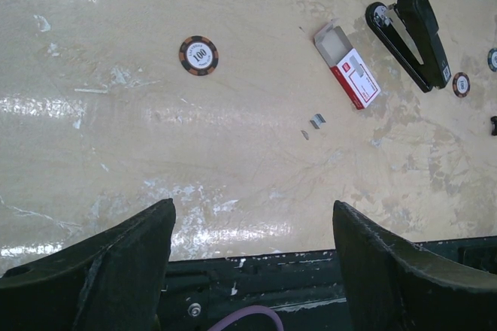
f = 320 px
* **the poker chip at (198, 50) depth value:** 32.7 centimeters.
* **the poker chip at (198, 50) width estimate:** 4.0 centimeters.
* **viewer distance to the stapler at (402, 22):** 40.4 centimeters.
